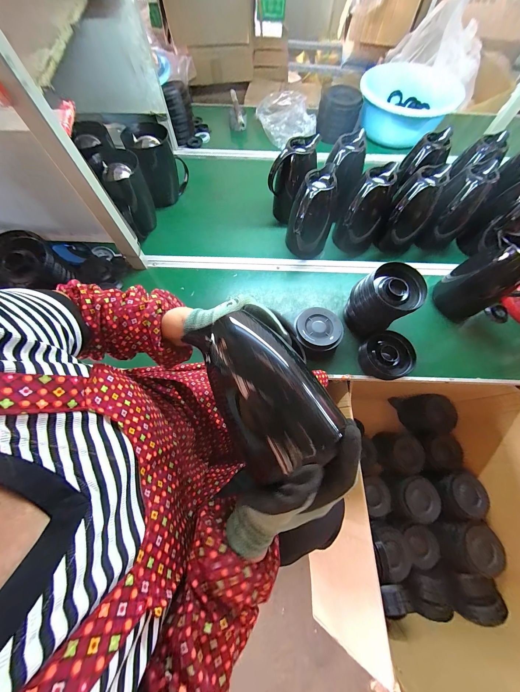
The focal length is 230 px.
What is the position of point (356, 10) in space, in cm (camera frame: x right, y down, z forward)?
(68.5, -238.9, 160.5)

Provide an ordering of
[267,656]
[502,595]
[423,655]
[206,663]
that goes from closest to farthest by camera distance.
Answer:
[206,663]
[423,655]
[502,595]
[267,656]

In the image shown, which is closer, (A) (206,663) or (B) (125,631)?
(B) (125,631)

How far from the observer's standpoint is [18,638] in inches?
5.25

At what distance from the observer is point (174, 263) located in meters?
0.70

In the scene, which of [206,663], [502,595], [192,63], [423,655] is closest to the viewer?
[206,663]

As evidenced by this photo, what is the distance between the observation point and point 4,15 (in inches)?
22.10

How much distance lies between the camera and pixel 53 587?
0.503 ft

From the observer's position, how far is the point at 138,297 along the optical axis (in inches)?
13.41

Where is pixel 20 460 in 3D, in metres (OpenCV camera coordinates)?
(-0.187, 0.090, 0.176)

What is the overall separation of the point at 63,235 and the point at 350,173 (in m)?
0.84

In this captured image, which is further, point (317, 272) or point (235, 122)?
point (235, 122)

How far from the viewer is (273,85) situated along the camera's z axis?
1.31 m

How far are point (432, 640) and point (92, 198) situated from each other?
133.0 cm

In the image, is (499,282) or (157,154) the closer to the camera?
(499,282)

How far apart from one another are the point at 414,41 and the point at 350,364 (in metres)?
2.00

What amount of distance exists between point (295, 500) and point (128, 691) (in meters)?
0.19

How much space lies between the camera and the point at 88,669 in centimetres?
15.0

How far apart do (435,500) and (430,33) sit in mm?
2298

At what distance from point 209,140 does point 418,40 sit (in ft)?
4.80

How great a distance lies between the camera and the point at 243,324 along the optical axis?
0.995 feet

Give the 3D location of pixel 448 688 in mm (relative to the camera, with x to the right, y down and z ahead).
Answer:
(382, 697, 458)

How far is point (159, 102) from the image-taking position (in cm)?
73.5
